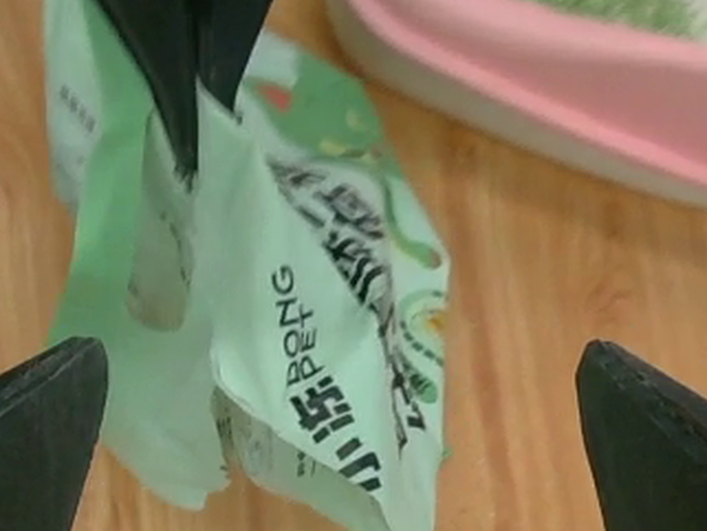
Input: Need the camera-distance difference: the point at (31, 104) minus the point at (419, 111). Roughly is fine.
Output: -0.08 m
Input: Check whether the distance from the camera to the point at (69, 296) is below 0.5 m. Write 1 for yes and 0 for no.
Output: 1
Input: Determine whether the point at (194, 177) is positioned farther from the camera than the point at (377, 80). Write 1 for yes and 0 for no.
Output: 0
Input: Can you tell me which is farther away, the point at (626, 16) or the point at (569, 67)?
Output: the point at (626, 16)
